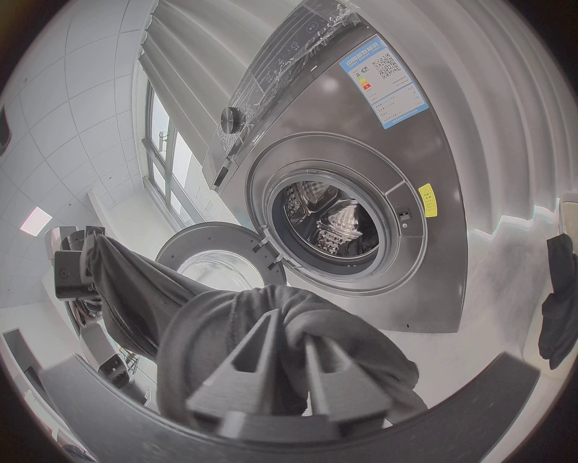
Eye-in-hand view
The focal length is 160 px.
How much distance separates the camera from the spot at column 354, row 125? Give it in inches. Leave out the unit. 7.2
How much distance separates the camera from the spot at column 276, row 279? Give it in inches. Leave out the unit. 19.7
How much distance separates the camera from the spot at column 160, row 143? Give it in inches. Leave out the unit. 63.9
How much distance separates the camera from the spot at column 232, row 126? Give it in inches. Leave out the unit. 10.7
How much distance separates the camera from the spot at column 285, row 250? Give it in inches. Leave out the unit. 19.6
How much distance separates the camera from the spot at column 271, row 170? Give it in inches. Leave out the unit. 13.0
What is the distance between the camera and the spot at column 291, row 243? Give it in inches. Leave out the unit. 19.6
